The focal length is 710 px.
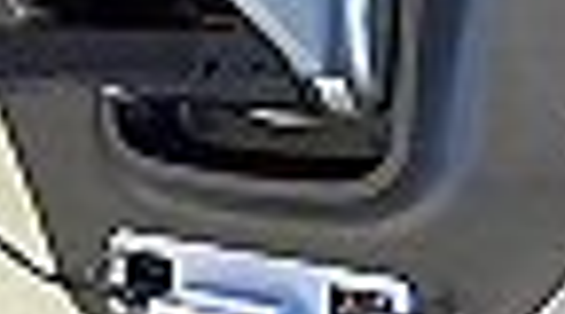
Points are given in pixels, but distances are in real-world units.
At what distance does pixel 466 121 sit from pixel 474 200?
0.044 meters

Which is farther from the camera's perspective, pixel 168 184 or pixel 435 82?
pixel 168 184

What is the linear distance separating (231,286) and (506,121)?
0.204 m

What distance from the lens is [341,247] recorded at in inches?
16.69

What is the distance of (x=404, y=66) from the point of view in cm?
36.8

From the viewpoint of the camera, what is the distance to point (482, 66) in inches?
14.89

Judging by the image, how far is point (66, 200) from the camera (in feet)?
1.749

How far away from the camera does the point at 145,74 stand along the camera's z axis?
0.268 metres

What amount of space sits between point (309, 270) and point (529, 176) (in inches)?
5.68

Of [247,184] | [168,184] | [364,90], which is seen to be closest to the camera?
[364,90]

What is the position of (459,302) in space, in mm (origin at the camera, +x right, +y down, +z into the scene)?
(100, 82, 393)

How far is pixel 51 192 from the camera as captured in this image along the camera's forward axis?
539 millimetres

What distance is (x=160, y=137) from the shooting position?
1.637 ft

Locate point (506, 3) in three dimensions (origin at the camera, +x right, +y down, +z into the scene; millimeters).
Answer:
(120, -82, 373)

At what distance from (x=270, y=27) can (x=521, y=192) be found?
16.7 cm

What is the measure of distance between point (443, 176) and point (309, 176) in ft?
0.258

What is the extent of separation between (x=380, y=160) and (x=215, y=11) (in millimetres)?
149

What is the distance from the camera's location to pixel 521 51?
14.57 inches

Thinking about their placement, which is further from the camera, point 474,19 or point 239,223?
point 239,223

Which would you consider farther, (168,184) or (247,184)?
(168,184)

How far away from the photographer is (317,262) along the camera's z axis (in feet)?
1.420

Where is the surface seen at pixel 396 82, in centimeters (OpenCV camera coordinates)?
(6.0, -4.0, 37.1)

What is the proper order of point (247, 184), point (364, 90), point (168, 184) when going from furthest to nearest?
point (168, 184) > point (247, 184) > point (364, 90)
